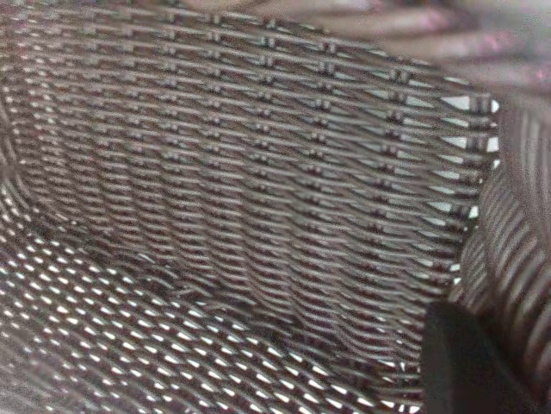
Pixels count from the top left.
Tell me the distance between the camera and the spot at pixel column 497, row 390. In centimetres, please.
8.8 cm.

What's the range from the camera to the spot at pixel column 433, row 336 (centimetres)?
11.5 cm.

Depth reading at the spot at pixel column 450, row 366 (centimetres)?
9.7 cm.

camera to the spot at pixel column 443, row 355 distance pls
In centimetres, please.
10.3 cm.

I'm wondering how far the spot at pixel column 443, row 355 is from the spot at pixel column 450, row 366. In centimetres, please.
0.7 cm.

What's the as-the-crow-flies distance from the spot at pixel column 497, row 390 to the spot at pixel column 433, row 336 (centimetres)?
2.7 cm.

